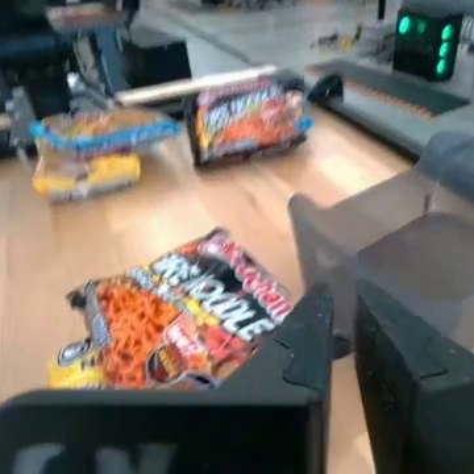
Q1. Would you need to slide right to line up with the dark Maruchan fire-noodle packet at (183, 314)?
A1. No

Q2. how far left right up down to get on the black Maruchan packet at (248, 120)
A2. 6.5 centimetres left and 0.6 centimetres up

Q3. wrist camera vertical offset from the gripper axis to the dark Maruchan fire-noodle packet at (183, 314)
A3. 6.3 centimetres down

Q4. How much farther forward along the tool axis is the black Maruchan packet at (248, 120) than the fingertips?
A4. 44.1 centimetres

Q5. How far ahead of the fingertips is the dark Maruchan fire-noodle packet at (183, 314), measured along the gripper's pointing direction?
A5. 10.4 centimetres

